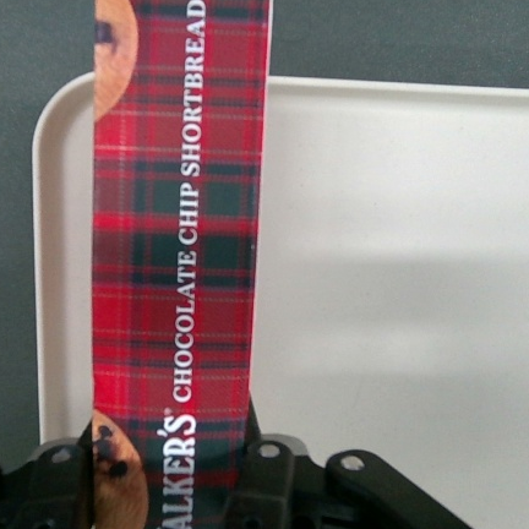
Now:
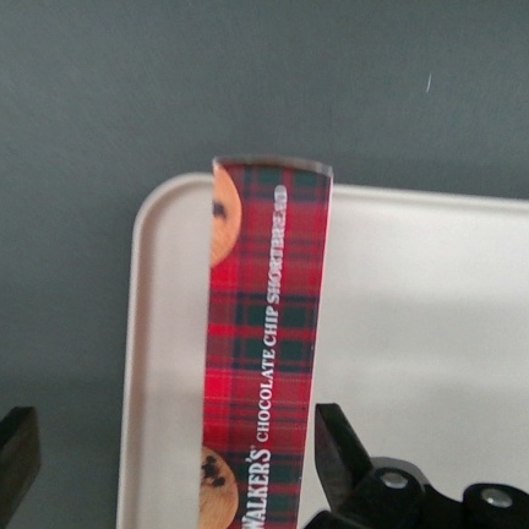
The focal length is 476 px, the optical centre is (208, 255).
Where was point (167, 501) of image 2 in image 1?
hidden
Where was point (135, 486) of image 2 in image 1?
hidden
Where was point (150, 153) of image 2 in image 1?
[51, 51]
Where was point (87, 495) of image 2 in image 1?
hidden
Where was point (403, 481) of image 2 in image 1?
on the gripper
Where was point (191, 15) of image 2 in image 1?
out of view
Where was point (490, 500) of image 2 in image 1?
on the gripper
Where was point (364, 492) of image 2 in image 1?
on the gripper
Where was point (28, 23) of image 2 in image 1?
out of view
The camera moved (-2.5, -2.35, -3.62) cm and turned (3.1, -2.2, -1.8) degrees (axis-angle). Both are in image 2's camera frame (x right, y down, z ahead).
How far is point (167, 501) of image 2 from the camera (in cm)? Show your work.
Same point in image 1: hidden, so can't triangulate
Depth by eye ≈ 25.5 cm
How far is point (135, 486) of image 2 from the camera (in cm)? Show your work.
Same point in image 1: hidden, so can't triangulate
Depth by eye ≈ 25.3 cm
